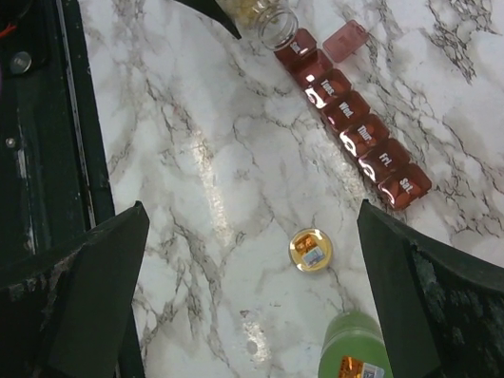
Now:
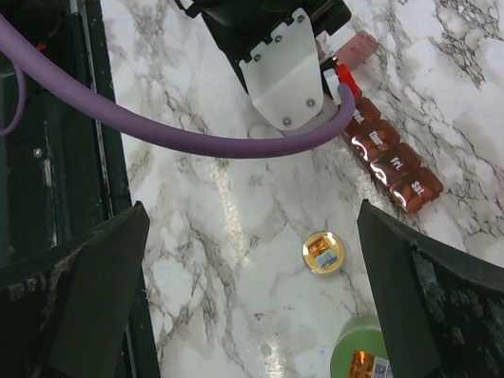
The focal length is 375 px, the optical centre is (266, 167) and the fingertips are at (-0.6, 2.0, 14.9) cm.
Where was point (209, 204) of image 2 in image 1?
[193, 199]
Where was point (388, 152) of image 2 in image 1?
[377, 147]
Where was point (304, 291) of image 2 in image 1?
[291, 288]
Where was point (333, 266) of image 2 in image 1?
[320, 263]
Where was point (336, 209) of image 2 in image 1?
[323, 205]
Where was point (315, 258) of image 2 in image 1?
[302, 256]
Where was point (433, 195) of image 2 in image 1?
[421, 192]
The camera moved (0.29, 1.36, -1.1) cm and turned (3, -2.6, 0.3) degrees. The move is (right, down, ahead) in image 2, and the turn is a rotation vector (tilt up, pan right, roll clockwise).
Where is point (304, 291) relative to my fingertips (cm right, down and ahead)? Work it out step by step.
Same point in image 1: (291, 288)
Lens distortion: small
With the camera's turn undone = (291, 288) rotated by (-3, 2.6, -0.3) degrees = (309, 310)
Parallax in y = 310 − 291 = 19 px
Pixels from centre = 310 − 167 = 143 px
Depth = (focal length × move down − pixels from centre × move ahead) ÷ parallax = (375 × 1.36 − 143 × (-1.1)) ÷ 19 = (510 − (-157.3)) ÷ 19 = 667.3 ÷ 19 = 35.1 cm
Right of the camera = (x − centre x) × depth ÷ focal length = (304 − 266) × 35.1 ÷ 375 = 3.6 cm
Down from the camera = (y − centre y) × depth ÷ focal length = (291 − 167) × 35.1 ÷ 375 = 11.6 cm
From the fingertips = (right, down, depth) − fingertips = (3.6, 11.6, 35.1) − (-0.6, 2.0, 14.9) = (4.2, 9.6, 20.2) cm
Would the fingertips close on that exact spot? no
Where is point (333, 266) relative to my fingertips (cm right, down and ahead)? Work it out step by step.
Same point in image 1: (320, 263)
Lens distortion: small
With the camera's turn undone = (320, 263) rotated by (-3, 2.6, -0.3) degrees = (339, 285)
Parallax in y = 285 − 266 = 19 px
Pixels from centre = 285 − 167 = 118 px
Depth = (focal length × move down − pixels from centre × move ahead) ÷ parallax = (375 × 1.36 − 118 × (-1.1)) ÷ 19 = (510 − (-129.8)) ÷ 19 = 639.8 ÷ 19 = 33.7 cm
Right of the camera = (x − centre x) × depth ÷ focal length = (333 − 266) × 33.7 ÷ 375 = 6.0 cm
Down from the camera = (y − centre y) × depth ÷ focal length = (266 − 167) × 33.7 ÷ 375 = 8.9 cm
From the fingertips = (right, down, depth) − fingertips = (6.0, 8.9, 33.7) − (-0.6, 2.0, 14.9) = (6.6, 6.9, 18.8) cm
Would the fingertips close on that exact spot? no
